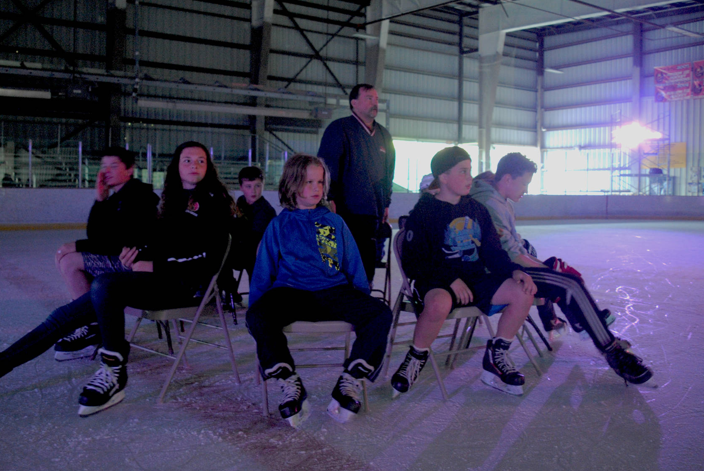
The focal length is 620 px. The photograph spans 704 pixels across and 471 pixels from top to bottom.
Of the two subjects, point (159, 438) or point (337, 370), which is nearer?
point (159, 438)

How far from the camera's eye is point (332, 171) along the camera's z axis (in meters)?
3.57

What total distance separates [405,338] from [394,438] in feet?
5.32

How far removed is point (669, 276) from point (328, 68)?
1546 cm

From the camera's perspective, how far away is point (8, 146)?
45.7 ft

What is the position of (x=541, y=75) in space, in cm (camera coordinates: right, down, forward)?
(789, -668, 2632)

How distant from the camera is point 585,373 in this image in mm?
3128

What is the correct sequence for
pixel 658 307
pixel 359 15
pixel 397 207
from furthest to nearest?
pixel 359 15 → pixel 397 207 → pixel 658 307

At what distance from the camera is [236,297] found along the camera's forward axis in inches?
147

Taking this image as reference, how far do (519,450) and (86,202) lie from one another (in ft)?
40.7

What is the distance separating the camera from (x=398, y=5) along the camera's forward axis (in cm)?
1925

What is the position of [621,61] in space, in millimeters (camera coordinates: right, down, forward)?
(10278, -6670, 24262)

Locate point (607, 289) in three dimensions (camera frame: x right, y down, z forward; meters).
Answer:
(2.26, 0.47, 5.62)

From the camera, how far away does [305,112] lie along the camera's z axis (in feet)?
61.5

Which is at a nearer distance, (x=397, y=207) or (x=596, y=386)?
(x=596, y=386)

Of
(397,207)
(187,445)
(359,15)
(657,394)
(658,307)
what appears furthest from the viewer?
(359,15)

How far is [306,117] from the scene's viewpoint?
1871 cm

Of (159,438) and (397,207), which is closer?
(159,438)

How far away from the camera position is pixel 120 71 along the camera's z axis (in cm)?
1575

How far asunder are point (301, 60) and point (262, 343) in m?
18.5

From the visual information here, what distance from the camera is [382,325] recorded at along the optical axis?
2.48 m

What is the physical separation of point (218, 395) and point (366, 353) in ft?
2.34

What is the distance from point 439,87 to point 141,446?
22551 millimetres
